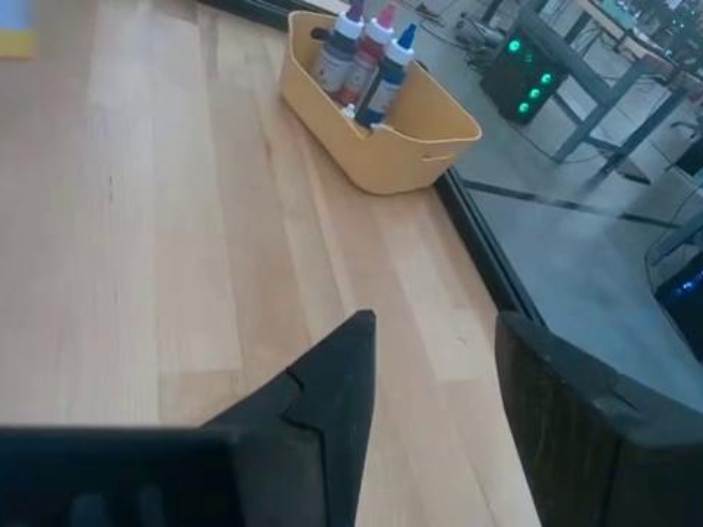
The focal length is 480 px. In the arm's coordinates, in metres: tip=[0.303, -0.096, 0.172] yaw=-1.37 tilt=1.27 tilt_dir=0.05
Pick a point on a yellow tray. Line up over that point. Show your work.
Yellow tray: pixel (396, 158)
Where the gripper would land: below the picture
Gap right in the picture ≈ 0.050 m
Gap up in the picture ≈ 0.321 m
Picture right, in the arm's axes = (cos(yaw), sin(yaw)) = (cos(-1.37), sin(-1.37)) = (0.199, -0.980)
Picture up, in the arm's axes = (-sin(yaw), cos(yaw)) = (0.980, 0.199)
Move = gap right × picture right + gap up × picture up = 0.050 × (0.199, -0.980) + 0.321 × (0.980, 0.199) = (0.325, 0.015) m
New position = tip + move = (0.303, -0.096) + (0.325, 0.015) = (0.628, -0.081) m
Distance to move = √(0.325² + 0.015²) = 0.325 m
Lined up to begin with (within 0.02 m)? 0.325 ≥ 0.02, so no
